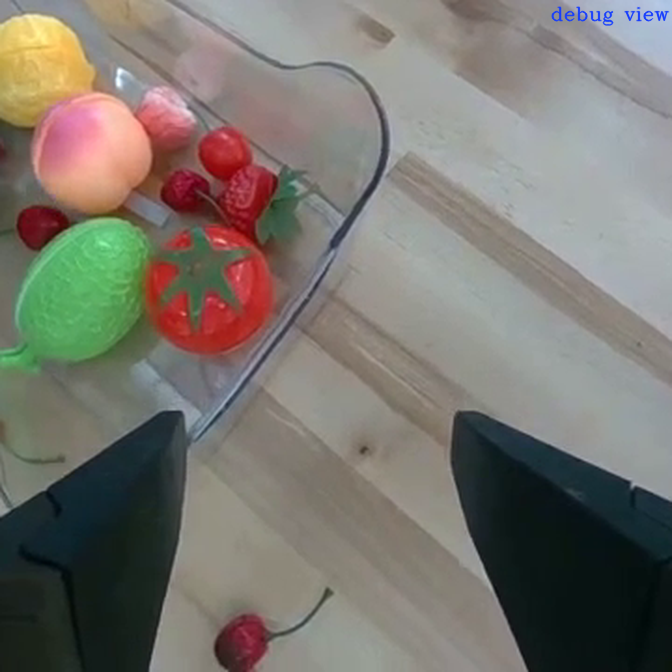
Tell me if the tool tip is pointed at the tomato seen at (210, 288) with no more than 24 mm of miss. No
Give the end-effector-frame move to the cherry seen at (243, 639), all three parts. That's 25 mm left, 151 mm down and 95 mm forward.
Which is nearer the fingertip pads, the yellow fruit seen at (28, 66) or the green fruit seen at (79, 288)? the green fruit
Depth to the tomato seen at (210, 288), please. Roughly 238 mm.
